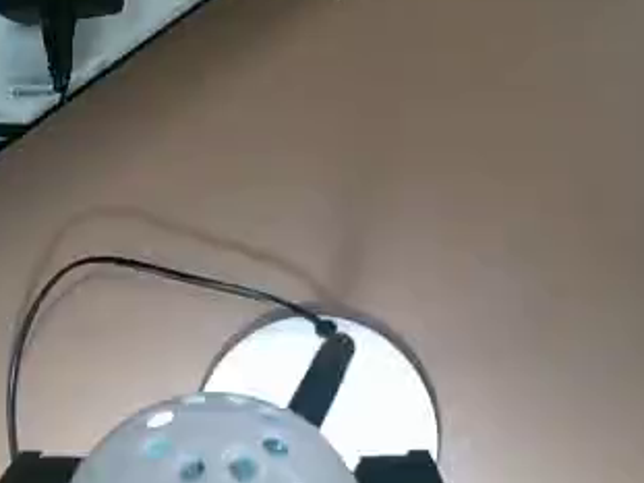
Prompt: Not the pixel distance, the real one: how far is pixel (x=572, y=330) from pixel (x=129, y=90)? Round it.
Response: Roughly 0.31 meters.

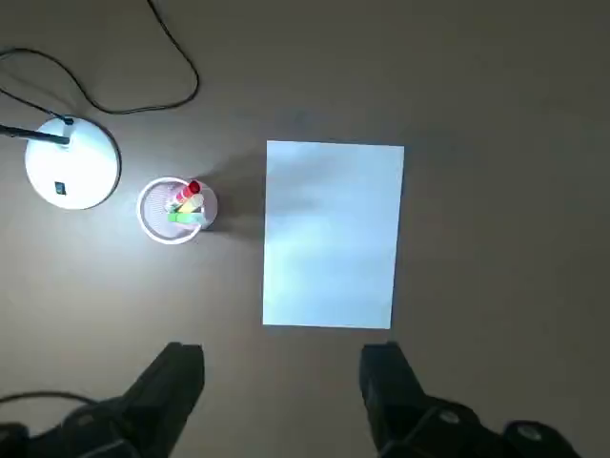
Prompt: Not the pixel distance, the real one: how far is pixel (x=341, y=158) from pixel (x=591, y=136)? Round it.
Response: Roughly 0.40 meters.

